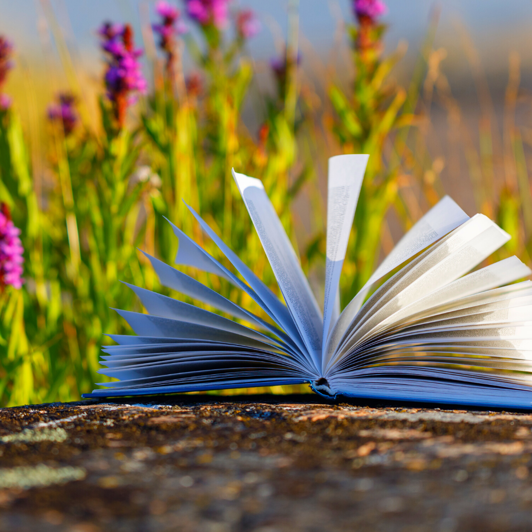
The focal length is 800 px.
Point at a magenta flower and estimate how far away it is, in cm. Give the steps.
Location: (121, 68)
Edges: (117, 24), (121, 126)
Apparent span = sqrt((121 - 117)^2 + (126 - 24)^2) = 102 px
Physical span: about 8.3 cm
Depth = focal length * physical span / apparent span = 800 * 8.3 / 102 = 65.1 cm
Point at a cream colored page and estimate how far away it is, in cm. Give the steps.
Location: (437, 272)
Edges: (338, 353), (496, 225)
Apparent span = sqrt((496 - 338)^2 + (353 - 225)^2) = 203 px
Physical span: about 11.6 cm
Depth = focal length * physical span / apparent span = 800 * 11.6 / 203 = 45.7 cm
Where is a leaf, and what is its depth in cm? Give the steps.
Location: (345, 112)
Edges: (331, 87), (358, 136)
Apparent span = sqrt((358 - 331)^2 + (136 - 87)^2) = 56 px
Physical span: about 5.3 cm
Depth = focal length * physical span / apparent span = 800 * 5.3 / 56 = 75.7 cm
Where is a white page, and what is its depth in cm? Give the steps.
Location: (339, 223)
Edges: (323, 349), (350, 154)
Apparent span = sqrt((350 - 323)^2 + (349 - 154)^2) = 197 px
Physical span: about 11.9 cm
Depth = focal length * physical span / apparent span = 800 * 11.9 / 197 = 48.3 cm
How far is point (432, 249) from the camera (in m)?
0.456
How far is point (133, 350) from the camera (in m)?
0.470
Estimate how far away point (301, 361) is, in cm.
44.9
